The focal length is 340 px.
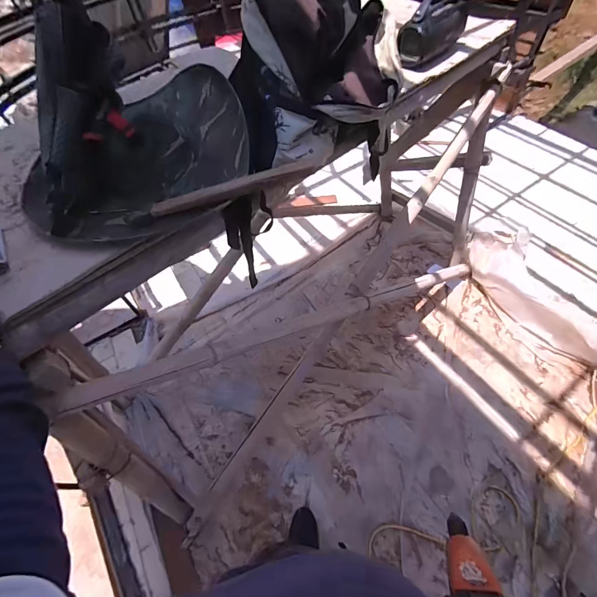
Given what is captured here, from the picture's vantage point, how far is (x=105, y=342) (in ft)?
5.368

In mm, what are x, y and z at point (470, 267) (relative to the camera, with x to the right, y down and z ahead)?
(845, -152, 1639)

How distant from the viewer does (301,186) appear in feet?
7.086

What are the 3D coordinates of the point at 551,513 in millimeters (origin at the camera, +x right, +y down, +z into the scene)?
(841, 709, 1133)

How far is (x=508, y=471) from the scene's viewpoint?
3.964 feet

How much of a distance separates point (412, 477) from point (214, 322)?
105.1 centimetres

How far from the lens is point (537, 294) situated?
1.640 m

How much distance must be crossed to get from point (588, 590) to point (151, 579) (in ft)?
4.336

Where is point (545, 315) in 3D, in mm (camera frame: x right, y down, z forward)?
(1062, 70, 1433)

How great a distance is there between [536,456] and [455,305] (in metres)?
0.664

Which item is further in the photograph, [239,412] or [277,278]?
[277,278]

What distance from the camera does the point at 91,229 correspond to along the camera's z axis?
22.92 inches

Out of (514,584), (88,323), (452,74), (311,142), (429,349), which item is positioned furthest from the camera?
(88,323)

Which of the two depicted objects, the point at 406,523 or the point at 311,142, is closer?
the point at 311,142

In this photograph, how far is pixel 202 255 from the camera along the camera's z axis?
191.1 cm

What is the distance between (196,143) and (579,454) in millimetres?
1573

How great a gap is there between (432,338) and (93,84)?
143.7 cm

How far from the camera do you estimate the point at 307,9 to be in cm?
55.0

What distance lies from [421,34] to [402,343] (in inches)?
44.25

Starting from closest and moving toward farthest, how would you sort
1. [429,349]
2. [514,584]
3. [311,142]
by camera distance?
1. [311,142]
2. [514,584]
3. [429,349]

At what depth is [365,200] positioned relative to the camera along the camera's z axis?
6.769 feet

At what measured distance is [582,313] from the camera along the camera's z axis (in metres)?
1.464

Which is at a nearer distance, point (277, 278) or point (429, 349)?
point (429, 349)
